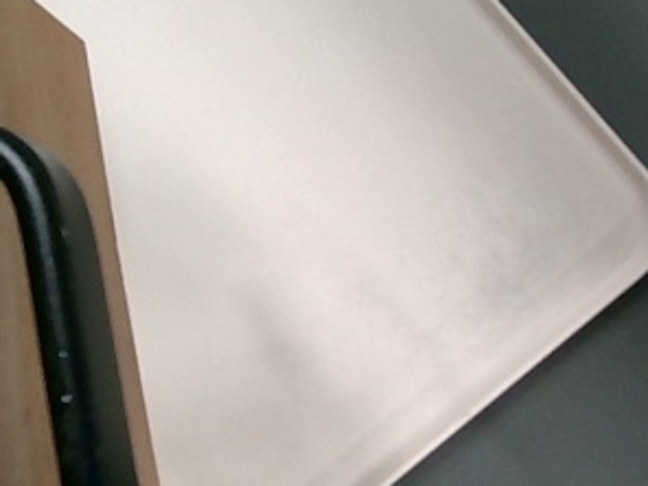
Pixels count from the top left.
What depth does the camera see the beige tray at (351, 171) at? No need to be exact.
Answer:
41 cm
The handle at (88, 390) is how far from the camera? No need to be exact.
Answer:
13 cm
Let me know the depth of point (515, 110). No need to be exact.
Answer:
40 cm
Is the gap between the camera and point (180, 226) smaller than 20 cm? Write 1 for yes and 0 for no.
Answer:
0
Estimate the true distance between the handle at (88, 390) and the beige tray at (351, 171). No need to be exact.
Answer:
29 cm
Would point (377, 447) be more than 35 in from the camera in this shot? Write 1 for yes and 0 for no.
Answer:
0
